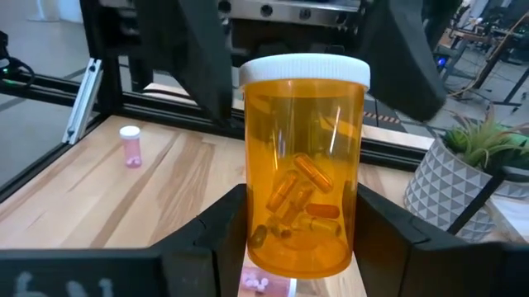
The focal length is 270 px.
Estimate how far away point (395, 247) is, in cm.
6.5
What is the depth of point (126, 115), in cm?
54.1
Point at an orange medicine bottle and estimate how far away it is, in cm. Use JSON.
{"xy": [303, 87], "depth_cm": 8.0}
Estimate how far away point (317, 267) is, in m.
0.085
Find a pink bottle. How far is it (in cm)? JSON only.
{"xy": [129, 132], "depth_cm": 39.3}
